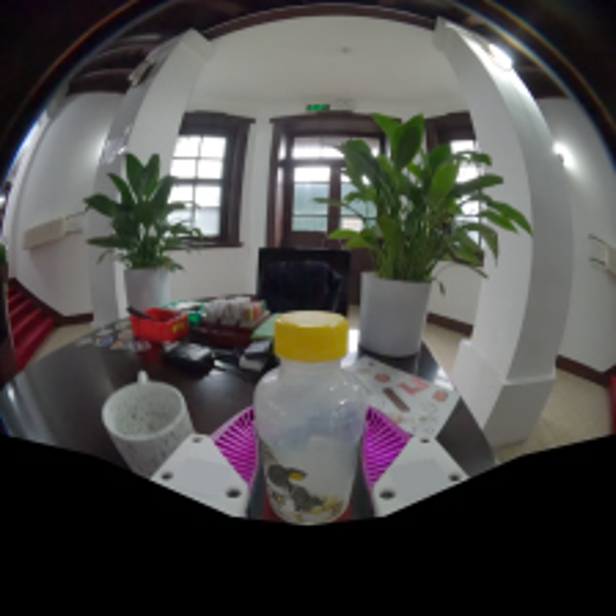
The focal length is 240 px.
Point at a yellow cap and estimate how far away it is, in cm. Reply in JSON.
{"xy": [312, 336], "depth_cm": 9.8}
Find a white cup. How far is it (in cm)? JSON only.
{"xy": [147, 419], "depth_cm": 19.8}
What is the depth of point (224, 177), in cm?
306.4
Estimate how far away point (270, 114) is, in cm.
276.3
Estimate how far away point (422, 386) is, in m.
0.36
